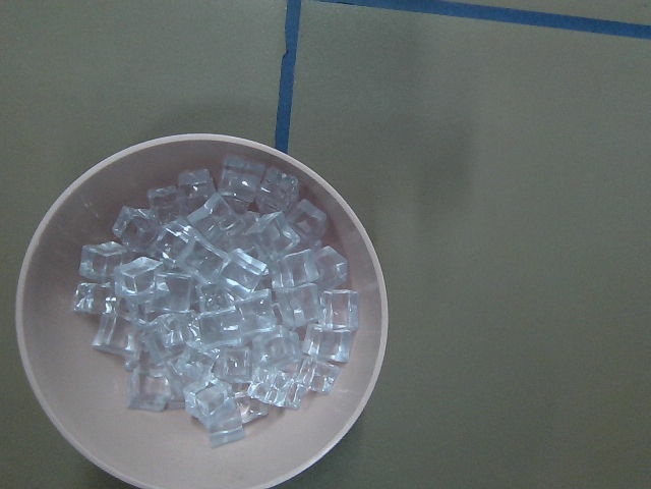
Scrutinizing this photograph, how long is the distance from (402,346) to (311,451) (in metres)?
0.12

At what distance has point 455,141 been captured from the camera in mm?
350

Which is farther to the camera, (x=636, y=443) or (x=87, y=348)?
(x=636, y=443)

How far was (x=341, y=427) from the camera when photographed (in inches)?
10.67

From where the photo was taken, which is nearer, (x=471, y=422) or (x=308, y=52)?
(x=308, y=52)

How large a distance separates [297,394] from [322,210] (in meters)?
0.12

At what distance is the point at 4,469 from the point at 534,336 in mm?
416

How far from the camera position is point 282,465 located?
28.1 centimetres

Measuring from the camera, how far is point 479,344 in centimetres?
36.1

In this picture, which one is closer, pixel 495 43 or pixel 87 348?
pixel 87 348

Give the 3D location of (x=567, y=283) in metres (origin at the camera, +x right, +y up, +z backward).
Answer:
(0.184, -0.031, -0.361)

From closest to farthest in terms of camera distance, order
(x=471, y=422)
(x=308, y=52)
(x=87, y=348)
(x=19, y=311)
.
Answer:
(x=19, y=311), (x=87, y=348), (x=308, y=52), (x=471, y=422)

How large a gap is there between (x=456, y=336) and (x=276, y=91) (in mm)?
228

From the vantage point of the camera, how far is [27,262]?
253mm

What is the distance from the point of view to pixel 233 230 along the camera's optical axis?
11.62 inches

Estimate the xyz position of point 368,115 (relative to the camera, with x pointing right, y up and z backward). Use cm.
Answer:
(3.1, 9.4, -34.7)

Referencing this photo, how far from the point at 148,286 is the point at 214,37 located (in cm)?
18.4

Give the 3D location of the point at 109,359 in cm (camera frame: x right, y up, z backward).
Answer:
(-14.2, -7.6, -30.8)

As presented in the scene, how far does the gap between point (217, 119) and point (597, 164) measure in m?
0.29

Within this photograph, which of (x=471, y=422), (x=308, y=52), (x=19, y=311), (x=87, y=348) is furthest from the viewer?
(x=471, y=422)

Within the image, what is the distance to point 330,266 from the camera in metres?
0.31

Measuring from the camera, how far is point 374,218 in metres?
0.35

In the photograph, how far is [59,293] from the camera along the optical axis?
11.11 inches
